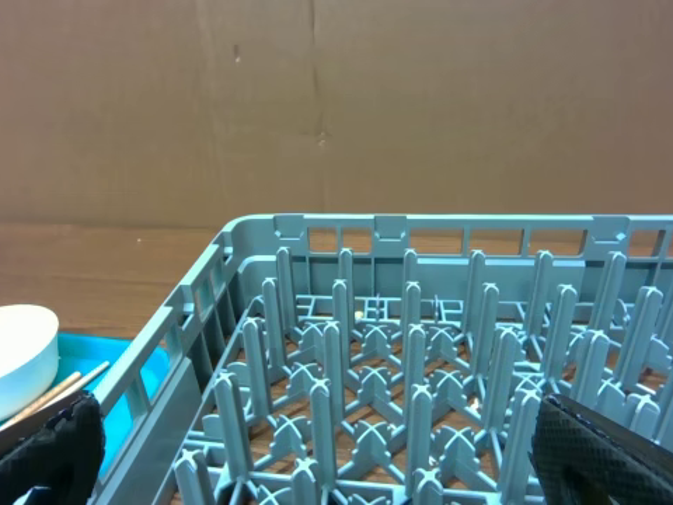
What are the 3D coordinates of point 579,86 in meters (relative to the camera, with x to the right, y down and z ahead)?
(0.271, -0.185, 0.515)

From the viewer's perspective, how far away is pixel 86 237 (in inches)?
26.38

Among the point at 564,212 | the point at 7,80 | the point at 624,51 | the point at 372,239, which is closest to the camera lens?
the point at 372,239

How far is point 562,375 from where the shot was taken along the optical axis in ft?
1.22

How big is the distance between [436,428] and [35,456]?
0.29 metres

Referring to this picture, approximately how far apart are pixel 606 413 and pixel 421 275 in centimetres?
17.8

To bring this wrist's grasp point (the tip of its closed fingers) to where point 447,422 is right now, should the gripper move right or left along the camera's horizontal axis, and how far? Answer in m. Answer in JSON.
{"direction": "right", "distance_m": 0.083}

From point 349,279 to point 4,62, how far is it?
0.62m

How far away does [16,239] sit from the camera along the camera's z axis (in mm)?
674

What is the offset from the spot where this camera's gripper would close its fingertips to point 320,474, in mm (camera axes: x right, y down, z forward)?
(-5, 93, 165)

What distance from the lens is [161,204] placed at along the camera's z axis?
2.227 ft

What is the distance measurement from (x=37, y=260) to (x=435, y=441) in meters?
0.57

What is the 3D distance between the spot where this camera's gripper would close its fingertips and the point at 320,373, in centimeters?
26.0

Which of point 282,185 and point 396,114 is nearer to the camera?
point 396,114

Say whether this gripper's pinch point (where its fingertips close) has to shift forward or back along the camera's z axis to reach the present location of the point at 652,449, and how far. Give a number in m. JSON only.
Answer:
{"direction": "back", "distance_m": 0.025}

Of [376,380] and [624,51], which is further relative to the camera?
[624,51]

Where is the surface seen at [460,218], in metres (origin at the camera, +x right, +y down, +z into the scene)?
(0.109, -0.030, 0.406)

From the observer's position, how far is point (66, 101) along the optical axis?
638 millimetres

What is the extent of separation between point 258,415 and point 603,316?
0.28 meters

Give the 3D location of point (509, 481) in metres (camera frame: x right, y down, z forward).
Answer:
(0.093, 0.124, 0.250)

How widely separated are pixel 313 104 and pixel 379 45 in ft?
0.35

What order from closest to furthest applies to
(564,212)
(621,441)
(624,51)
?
(621,441) < (624,51) < (564,212)

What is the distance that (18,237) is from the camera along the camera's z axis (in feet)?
2.23

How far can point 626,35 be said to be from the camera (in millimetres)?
488

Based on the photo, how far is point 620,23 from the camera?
48.4 centimetres

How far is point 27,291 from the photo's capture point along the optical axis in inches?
20.67

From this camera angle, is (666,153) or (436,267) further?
(666,153)
